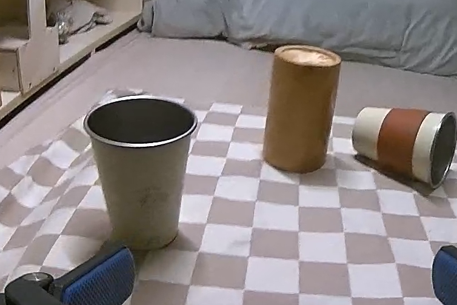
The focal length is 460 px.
Which sideways nudge to the tan cylinder seen at column 302, row 71 is the risky one with the beige cup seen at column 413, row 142 nearby, right or left from the camera's view?
(1) right (2) left
(1)
If you covered the half of the photo that does show the beige cup, which half would stay visible, right or left?
(1) right (2) left
(2)
Which side edge, right or left, could the tan cylinder seen at column 302, row 71 reach only after the longer sideways trip?
(1) left (2) right
(1)
